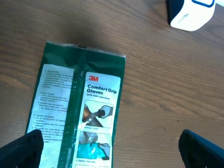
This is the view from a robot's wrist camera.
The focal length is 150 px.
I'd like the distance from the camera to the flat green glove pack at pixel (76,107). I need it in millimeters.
~231 millimeters
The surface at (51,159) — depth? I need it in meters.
~0.211 meters
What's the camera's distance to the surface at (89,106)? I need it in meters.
~0.236 meters
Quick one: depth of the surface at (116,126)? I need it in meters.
~0.270 meters
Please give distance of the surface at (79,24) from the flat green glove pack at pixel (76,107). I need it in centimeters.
~15.8 centimeters
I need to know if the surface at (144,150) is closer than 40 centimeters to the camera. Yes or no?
yes
